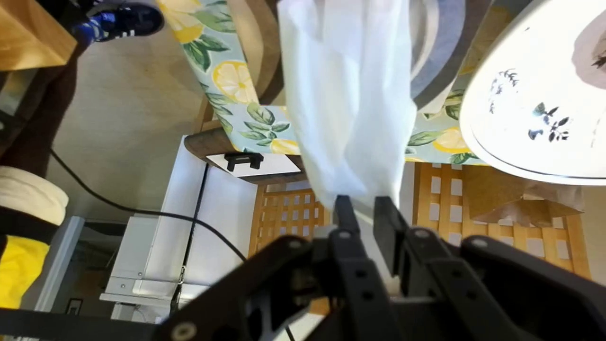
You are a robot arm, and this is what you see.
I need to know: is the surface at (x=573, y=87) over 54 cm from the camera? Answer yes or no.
no
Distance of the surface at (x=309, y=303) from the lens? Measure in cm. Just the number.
11.1
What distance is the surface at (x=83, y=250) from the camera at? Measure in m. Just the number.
4.324
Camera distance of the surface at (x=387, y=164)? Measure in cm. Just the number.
15.5
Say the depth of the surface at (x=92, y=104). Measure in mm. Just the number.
1959
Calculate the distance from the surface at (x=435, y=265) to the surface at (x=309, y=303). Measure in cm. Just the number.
4.1
